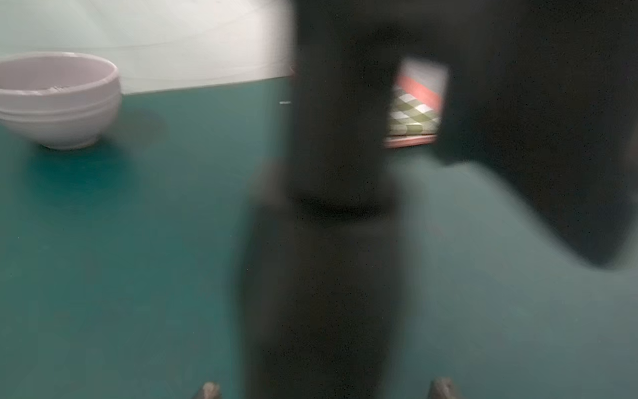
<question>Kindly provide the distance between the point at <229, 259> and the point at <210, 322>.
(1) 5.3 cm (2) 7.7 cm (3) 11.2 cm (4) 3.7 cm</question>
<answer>(1) 5.3 cm</answer>
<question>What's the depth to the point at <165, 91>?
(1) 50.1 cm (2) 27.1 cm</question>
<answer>(1) 50.1 cm</answer>
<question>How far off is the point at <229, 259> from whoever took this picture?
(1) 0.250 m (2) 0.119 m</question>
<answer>(1) 0.250 m</answer>
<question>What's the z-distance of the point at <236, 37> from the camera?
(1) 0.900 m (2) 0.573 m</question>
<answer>(2) 0.573 m</answer>
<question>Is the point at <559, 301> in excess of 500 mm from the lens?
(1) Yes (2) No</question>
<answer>(2) No</answer>
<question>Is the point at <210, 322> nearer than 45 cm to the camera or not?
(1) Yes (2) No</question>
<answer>(1) Yes</answer>
